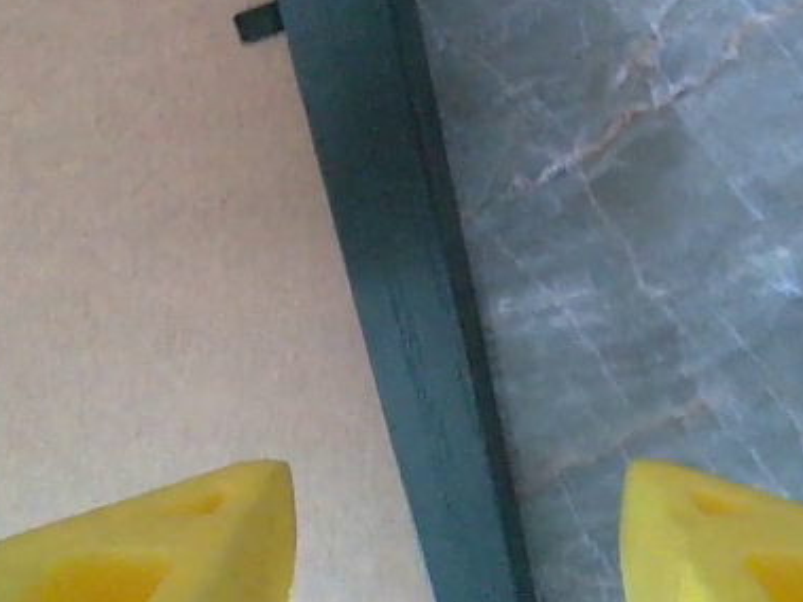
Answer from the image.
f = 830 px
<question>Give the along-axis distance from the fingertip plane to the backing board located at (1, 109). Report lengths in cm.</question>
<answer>Roughly 4.8 cm.</answer>
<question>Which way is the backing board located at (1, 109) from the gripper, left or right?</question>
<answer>Left.</answer>
